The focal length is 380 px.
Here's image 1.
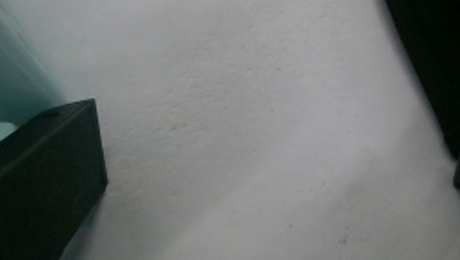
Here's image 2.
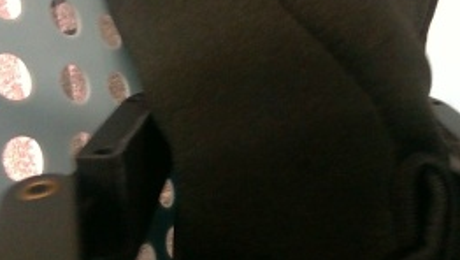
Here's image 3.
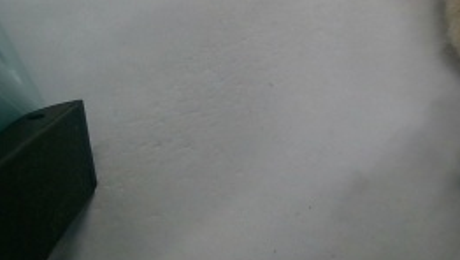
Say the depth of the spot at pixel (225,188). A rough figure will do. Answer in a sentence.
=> It's roughly 95 millimetres from the lens.
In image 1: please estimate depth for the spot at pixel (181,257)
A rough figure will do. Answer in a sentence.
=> I'd estimate 90 millimetres.
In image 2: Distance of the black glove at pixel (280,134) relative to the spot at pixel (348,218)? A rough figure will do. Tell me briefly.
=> ~21 millimetres
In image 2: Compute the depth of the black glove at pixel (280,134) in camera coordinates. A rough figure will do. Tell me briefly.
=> Close to 74 millimetres.
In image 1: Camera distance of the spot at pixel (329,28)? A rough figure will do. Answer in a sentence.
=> It's about 116 millimetres away.
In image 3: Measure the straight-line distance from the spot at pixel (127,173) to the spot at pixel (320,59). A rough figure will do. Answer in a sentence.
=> They're about 62 millimetres apart.
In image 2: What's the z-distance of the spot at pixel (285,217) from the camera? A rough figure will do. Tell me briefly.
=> Looks like 75 millimetres.
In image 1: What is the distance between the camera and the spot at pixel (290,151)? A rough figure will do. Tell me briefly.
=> Around 100 millimetres.
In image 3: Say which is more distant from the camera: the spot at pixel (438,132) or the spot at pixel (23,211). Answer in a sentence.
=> My answer is the spot at pixel (438,132).
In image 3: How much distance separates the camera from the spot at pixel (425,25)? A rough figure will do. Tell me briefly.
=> Around 113 millimetres.
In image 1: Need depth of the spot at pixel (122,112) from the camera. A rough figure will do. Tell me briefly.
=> 107 millimetres or so.
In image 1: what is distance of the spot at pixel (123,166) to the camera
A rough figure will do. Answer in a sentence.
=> It's roughly 100 millimetres from the lens.
